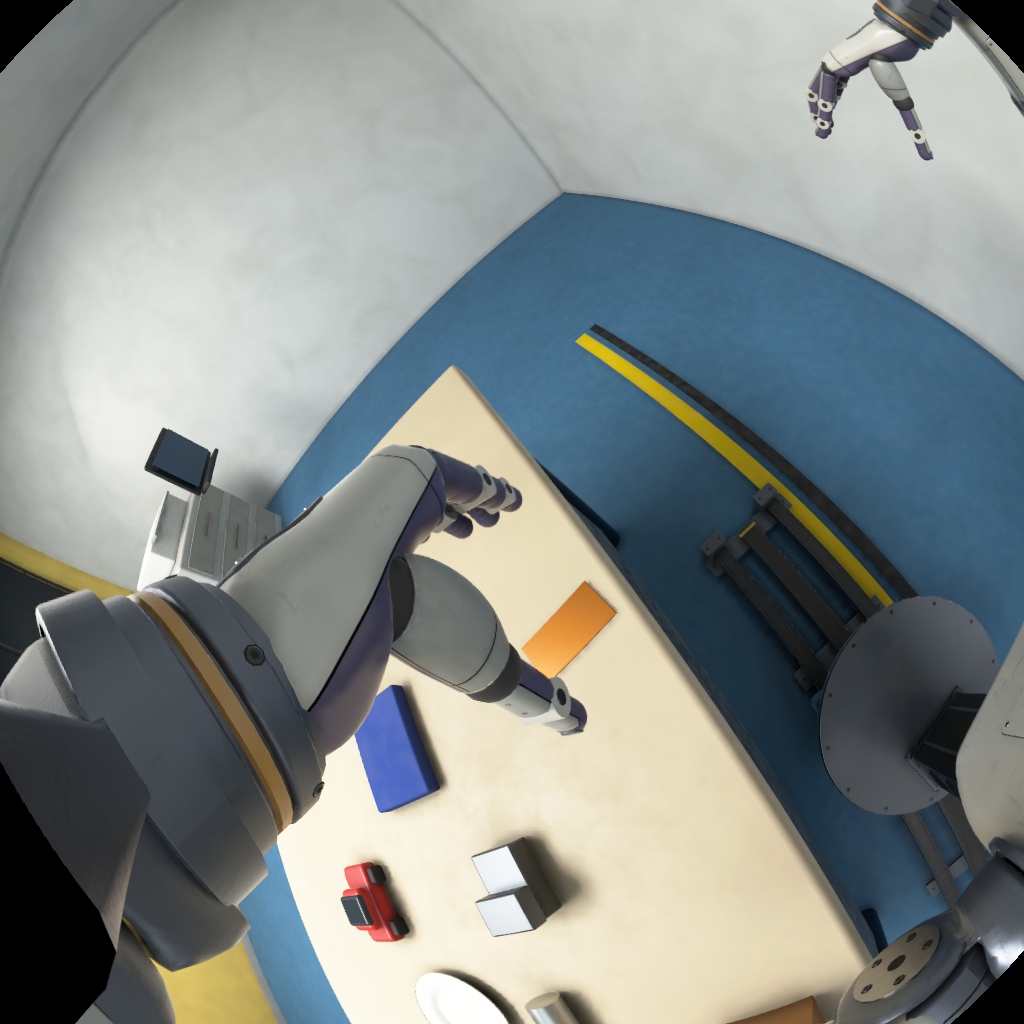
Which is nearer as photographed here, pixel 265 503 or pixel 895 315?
pixel 895 315

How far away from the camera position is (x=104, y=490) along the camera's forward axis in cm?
231.9

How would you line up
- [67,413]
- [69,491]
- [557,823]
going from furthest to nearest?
[69,491] → [67,413] → [557,823]

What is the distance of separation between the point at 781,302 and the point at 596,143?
5.027 feet

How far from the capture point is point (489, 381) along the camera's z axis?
1985 millimetres

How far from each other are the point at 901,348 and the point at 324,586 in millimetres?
1670

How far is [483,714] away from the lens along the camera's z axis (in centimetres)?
41.1

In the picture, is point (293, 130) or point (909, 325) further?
point (293, 130)

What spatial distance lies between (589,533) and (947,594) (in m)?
1.08

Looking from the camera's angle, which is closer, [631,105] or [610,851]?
[610,851]

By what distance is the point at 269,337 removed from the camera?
2.41 m

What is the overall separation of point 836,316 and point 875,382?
32.7 cm

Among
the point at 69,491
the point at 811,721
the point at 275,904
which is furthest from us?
the point at 69,491

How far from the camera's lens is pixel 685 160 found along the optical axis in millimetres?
1301

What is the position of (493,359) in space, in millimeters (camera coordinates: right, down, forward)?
(-98, -806, 2044)

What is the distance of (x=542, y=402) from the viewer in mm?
1707

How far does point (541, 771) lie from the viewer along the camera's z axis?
34.8 cm

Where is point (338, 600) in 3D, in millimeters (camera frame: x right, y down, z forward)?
(-35, 18, 76)

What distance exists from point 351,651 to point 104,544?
4754mm

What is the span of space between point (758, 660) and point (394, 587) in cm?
111.2

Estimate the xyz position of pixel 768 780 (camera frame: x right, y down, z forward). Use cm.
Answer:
(47.5, 49.8, 53.1)

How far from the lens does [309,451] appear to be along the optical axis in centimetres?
311.3

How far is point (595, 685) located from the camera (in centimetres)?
35.6
